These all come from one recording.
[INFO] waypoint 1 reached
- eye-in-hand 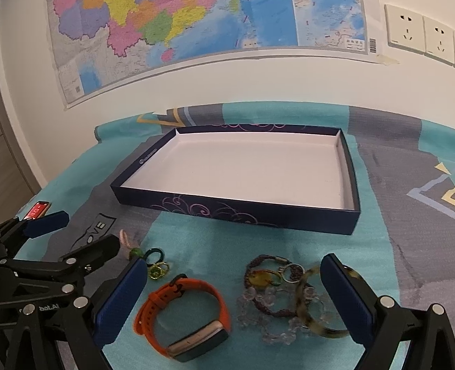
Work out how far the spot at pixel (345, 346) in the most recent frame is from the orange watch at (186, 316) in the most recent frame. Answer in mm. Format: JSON {"result_mm": 122}
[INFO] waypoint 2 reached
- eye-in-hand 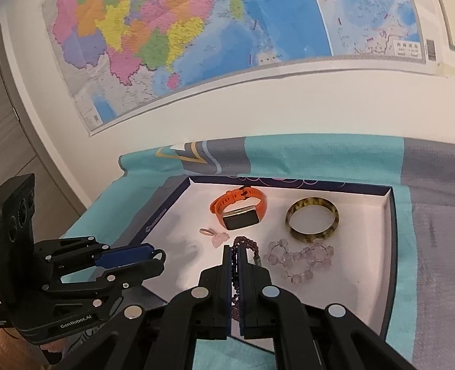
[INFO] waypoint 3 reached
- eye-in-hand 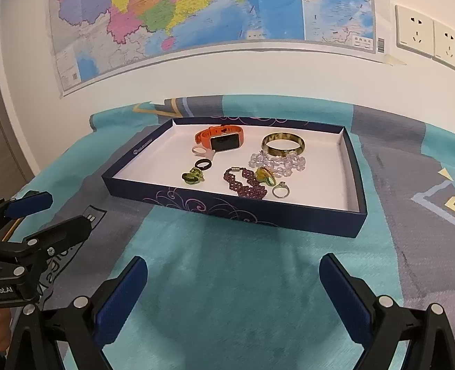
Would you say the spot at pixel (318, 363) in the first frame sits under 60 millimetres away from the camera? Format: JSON {"result": false}
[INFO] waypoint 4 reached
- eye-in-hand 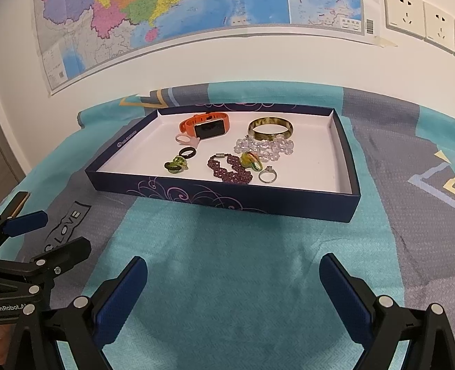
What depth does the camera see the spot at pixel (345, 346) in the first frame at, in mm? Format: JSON {"result_mm": 97}
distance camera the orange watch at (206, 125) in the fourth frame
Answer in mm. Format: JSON {"result_mm": 278}
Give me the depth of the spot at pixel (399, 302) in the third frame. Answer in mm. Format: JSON {"result_mm": 104}
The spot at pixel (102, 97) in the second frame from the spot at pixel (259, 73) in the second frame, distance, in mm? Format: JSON {"result_mm": 453}
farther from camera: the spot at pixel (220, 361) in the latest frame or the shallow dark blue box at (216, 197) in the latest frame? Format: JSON {"result": "shallow dark blue box at (216, 197) in the latest frame"}
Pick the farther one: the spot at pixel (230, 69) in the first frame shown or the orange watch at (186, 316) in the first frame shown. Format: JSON {"result": "spot at pixel (230, 69) in the first frame shown"}
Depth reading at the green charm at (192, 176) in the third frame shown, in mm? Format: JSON {"result_mm": 247}
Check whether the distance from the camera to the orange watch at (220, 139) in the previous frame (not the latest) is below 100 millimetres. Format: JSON {"result": false}
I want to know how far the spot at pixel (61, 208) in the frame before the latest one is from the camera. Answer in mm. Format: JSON {"result_mm": 250}
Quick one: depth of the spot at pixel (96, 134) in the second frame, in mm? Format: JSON {"result_mm": 632}
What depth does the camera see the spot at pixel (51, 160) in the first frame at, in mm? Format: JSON {"result_mm": 853}
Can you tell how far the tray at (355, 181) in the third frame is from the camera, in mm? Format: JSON {"result_mm": 193}
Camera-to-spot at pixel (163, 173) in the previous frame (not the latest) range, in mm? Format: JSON {"result_mm": 278}
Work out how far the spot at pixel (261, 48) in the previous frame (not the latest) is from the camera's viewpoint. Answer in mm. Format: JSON {"result_mm": 332}
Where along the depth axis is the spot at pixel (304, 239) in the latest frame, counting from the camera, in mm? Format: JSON {"result_mm": 152}
